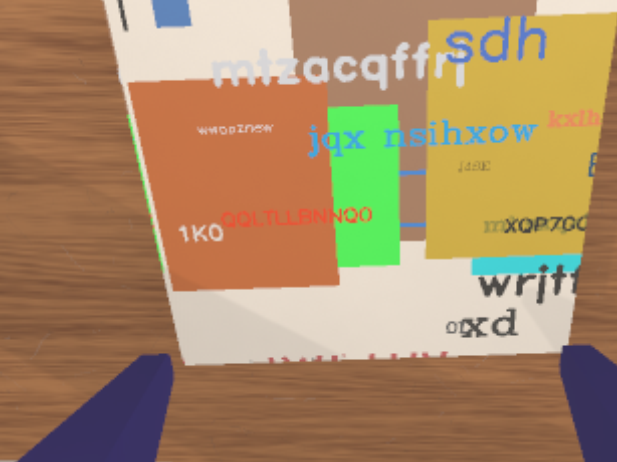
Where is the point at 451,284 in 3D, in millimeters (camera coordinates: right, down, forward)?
(49, 18, 218)

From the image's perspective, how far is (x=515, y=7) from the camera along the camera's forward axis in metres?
0.168

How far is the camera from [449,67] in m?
0.178

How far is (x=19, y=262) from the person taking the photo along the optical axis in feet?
0.839

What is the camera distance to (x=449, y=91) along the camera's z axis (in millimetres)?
182

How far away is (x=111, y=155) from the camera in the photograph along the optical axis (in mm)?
229

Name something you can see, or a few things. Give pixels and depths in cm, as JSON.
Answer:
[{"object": "book", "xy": [362, 59], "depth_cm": 17.8}]

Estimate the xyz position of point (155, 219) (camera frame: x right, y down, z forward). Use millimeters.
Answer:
(-49, -4, 212)

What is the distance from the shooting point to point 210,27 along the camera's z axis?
177 mm

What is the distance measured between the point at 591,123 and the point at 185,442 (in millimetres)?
226

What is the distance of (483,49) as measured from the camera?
0.572 feet

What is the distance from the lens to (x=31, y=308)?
268mm
